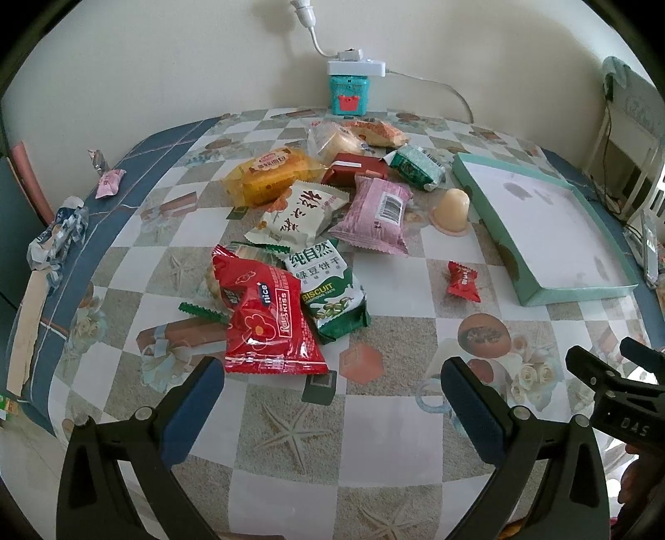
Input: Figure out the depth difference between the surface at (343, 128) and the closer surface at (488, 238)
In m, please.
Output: 0.050
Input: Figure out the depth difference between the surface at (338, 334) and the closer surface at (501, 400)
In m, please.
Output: 0.107
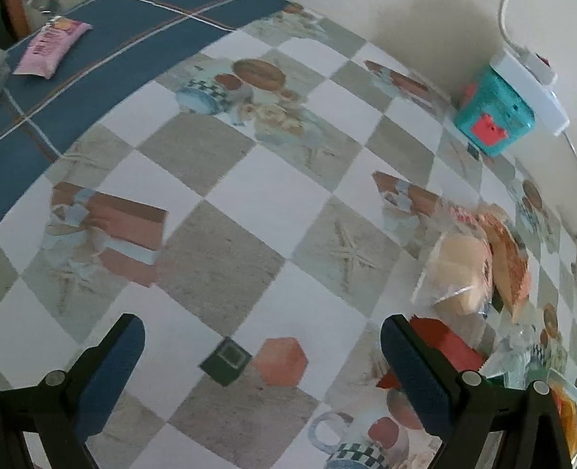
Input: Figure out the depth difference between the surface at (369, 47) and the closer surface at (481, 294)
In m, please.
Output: 0.152
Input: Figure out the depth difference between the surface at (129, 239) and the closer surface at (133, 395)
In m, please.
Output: 0.032
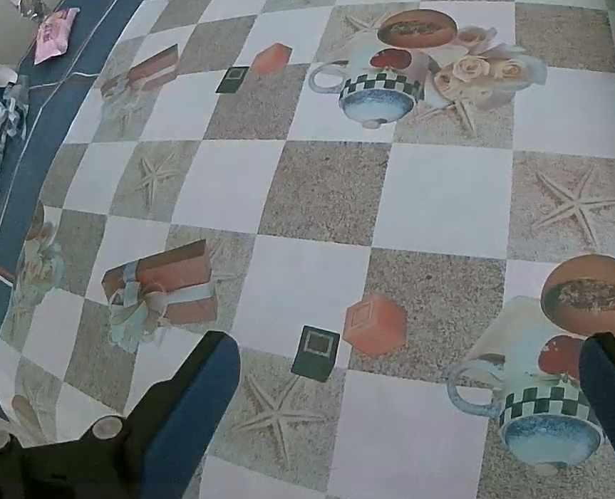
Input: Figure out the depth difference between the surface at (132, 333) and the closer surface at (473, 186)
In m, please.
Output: 0.050
